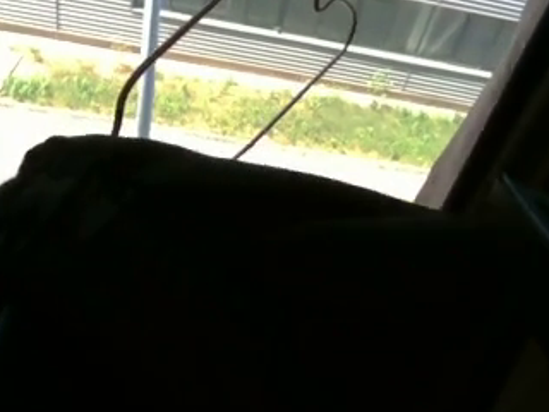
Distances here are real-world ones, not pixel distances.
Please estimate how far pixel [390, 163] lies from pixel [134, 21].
62.2 cm
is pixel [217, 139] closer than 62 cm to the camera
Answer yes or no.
no
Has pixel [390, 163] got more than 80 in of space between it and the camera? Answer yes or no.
no
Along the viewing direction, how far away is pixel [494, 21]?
105.0 cm
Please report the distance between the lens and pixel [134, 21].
103.9 cm
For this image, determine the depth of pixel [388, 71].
111.3 cm
